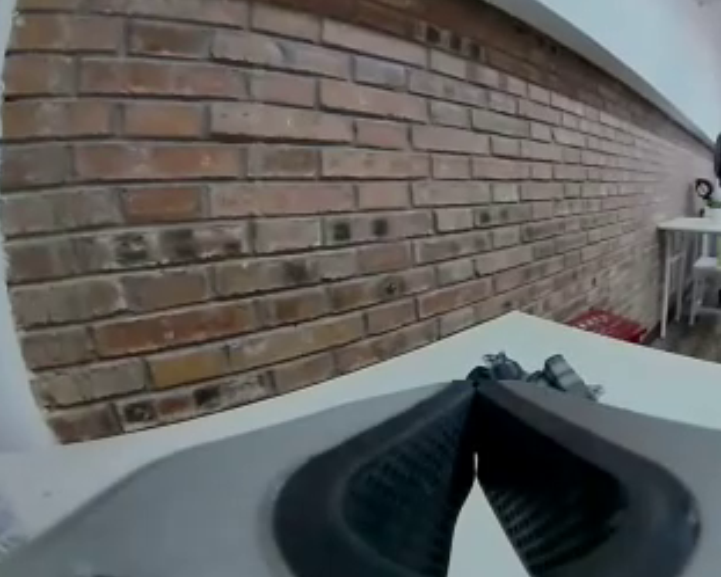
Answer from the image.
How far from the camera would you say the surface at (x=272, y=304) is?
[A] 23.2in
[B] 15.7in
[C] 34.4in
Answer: [A]
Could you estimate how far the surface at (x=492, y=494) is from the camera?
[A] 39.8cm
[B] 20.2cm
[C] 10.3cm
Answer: [C]
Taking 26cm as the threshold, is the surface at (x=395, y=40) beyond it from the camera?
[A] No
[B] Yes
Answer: [B]
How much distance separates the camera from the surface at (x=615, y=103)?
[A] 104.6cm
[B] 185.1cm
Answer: [A]
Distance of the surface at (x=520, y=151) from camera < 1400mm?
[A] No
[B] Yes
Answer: [B]
